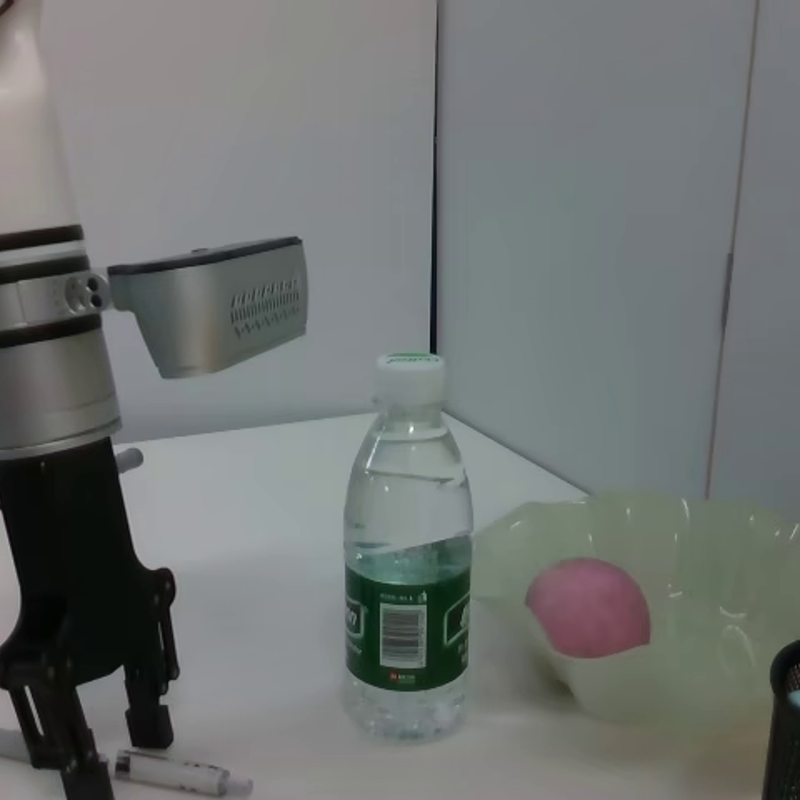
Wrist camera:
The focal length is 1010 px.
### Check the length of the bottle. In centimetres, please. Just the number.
18.3

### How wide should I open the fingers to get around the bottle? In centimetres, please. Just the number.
5.7

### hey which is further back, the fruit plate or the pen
fruit plate

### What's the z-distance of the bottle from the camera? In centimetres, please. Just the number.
44.5

